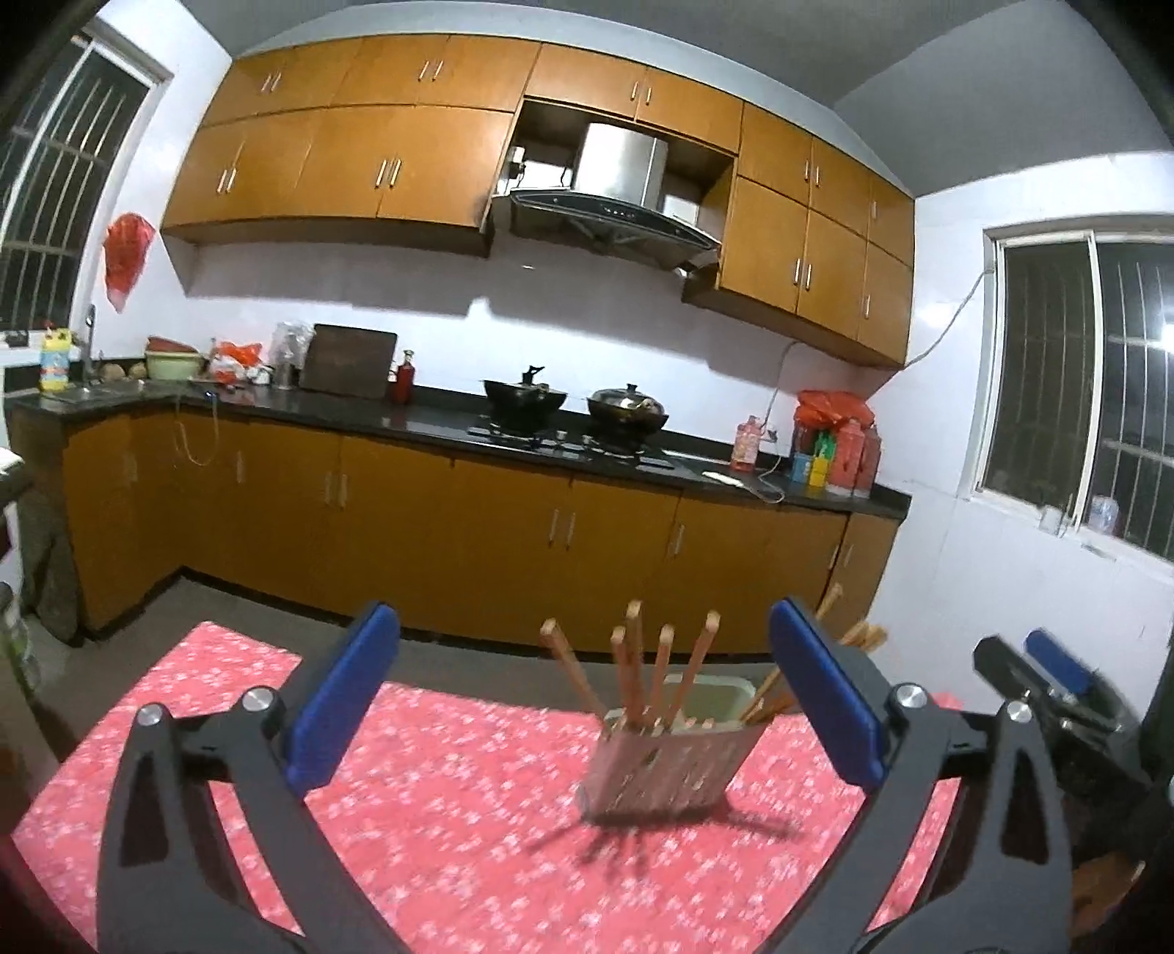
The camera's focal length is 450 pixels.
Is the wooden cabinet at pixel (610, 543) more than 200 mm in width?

yes

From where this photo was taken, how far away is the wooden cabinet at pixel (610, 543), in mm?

1502 mm

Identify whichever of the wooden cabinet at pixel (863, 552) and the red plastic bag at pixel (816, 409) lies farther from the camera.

the red plastic bag

